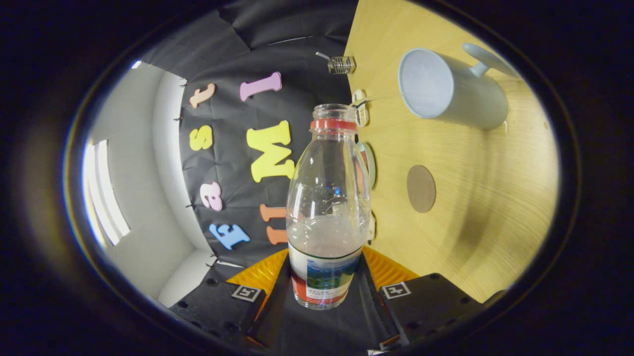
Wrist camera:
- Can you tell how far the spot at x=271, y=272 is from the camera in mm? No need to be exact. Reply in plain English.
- The spot at x=271, y=272 sits about 92 millimeters away.
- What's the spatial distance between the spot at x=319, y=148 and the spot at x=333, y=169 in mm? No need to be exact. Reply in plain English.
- Approximately 16 millimeters.
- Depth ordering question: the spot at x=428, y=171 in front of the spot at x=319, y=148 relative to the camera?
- No.
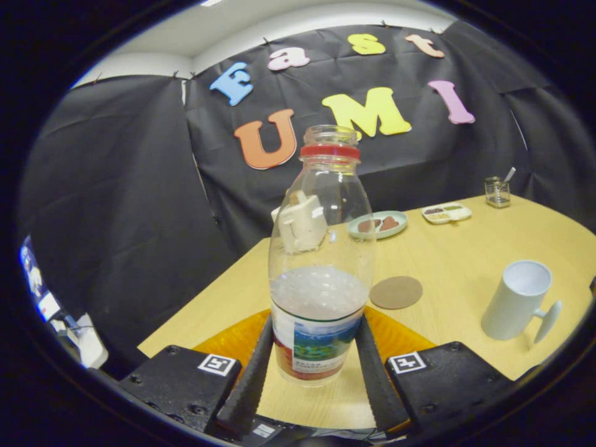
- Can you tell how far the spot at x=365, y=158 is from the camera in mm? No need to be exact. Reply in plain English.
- The spot at x=365, y=158 sits about 726 millimeters away.
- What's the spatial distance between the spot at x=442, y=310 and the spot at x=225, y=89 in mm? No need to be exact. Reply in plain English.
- Approximately 1292 millimeters.
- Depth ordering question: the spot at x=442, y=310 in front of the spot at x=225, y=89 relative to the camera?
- Yes.
